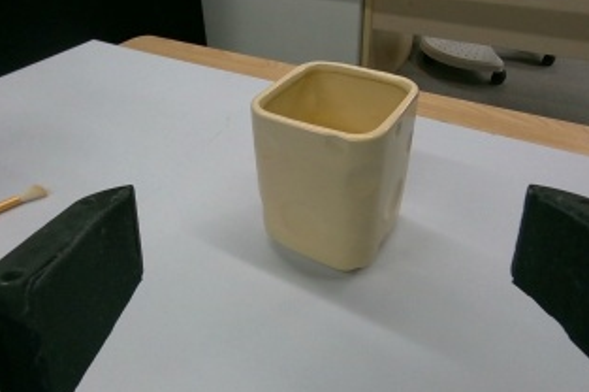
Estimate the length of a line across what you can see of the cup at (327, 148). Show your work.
True size ≈ 12.9 cm
Edges: (310, 257), (341, 64)
Size in the image = sqrt((341 - 310)^2 + (257 - 64)^2) = 195 px
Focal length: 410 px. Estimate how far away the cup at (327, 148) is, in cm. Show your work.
Distance from the camera = focal length * true size / size in the image = 410 * 12.9 / 195 = 27.1 cm
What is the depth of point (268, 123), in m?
0.223
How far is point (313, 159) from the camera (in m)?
0.217
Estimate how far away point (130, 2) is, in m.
1.561
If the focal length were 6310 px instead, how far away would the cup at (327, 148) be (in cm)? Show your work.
Distance from the camera = focal length * true size / size in the image = 6310 * 12.9 / 195 = 417.4 cm
